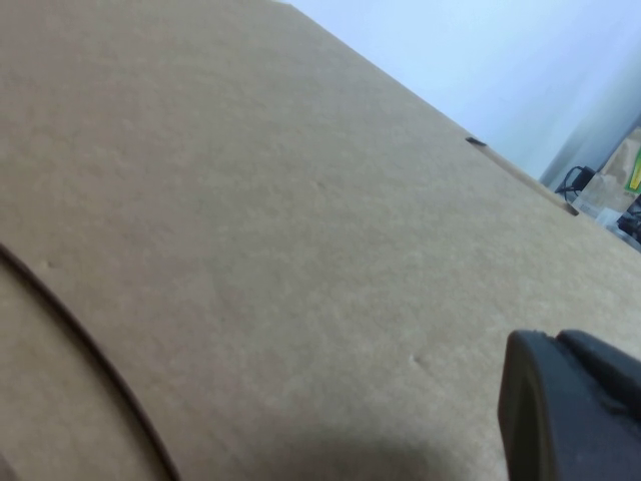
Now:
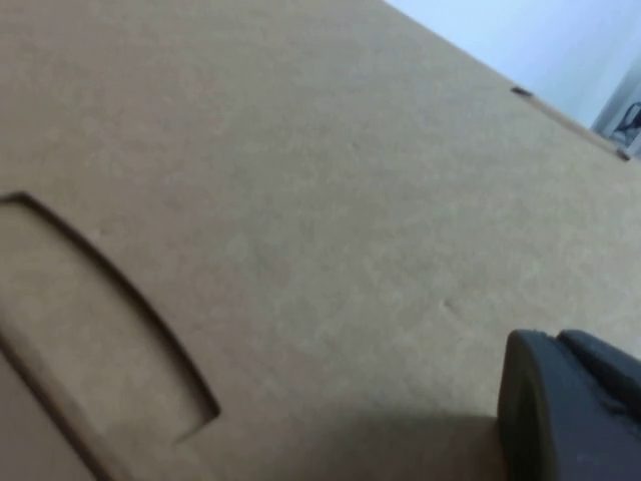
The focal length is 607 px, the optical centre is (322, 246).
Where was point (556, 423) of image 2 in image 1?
on the gripper
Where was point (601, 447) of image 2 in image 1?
on the gripper
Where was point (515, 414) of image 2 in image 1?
on the gripper
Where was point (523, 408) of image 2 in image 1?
on the gripper
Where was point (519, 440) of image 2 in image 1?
on the gripper
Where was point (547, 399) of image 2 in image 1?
on the gripper
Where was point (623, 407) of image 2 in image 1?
on the gripper
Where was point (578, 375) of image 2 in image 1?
on the gripper
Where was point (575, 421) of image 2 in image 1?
on the gripper
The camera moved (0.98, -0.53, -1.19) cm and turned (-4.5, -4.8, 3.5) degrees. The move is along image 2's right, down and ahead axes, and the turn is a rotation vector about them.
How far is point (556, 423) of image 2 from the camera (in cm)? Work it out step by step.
Match in image 1: it moves with the camera, so can't triangulate
Depth by eye ~ 8.2 cm
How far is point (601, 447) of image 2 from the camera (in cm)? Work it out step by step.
Match in image 1: it moves with the camera, so can't triangulate
Depth by eye ~ 7.6 cm
